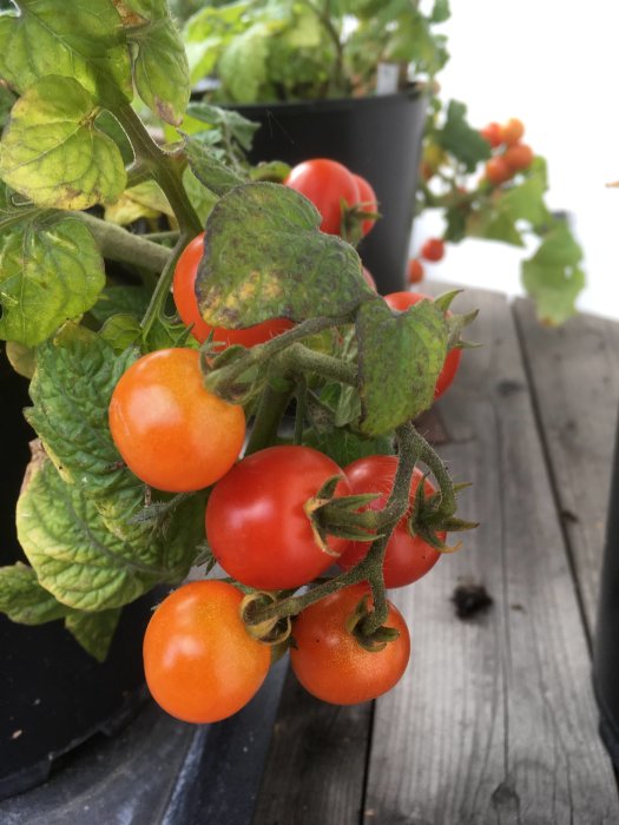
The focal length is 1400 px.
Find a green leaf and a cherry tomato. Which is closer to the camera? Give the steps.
Green leaf: pixel (94, 546), depth: about 32.0 cm
Cherry tomato: pixel (272, 517), depth: about 26.5 cm
Depths: 26.5 < 32.0
Closer to the camera: cherry tomato
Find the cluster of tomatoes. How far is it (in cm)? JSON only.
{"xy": [259, 520], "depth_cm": 26.6}
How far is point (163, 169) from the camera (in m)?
0.30
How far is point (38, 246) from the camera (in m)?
0.29
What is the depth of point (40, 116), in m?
0.27
